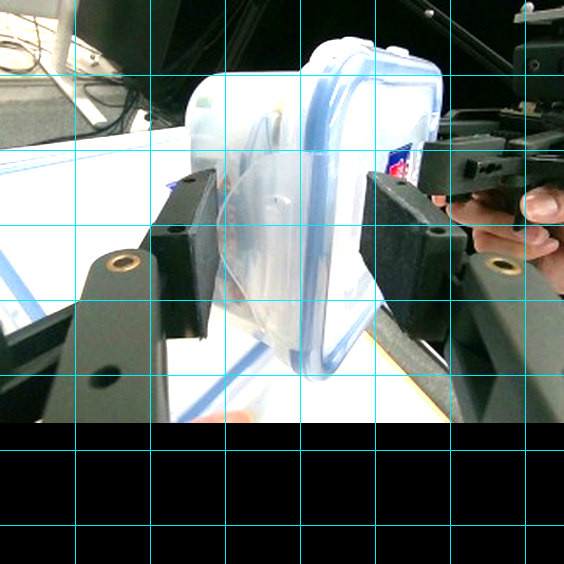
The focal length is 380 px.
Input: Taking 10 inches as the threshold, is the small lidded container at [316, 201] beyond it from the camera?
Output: Nope
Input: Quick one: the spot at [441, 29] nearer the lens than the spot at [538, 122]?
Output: Nope
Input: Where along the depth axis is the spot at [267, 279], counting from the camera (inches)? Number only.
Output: 5.0
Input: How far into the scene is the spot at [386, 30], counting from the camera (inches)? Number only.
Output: 44.6
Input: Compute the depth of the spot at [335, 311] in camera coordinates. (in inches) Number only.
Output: 5.7
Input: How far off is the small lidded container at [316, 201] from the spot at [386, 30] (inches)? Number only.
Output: 47.0
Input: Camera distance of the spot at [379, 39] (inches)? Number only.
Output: 45.4
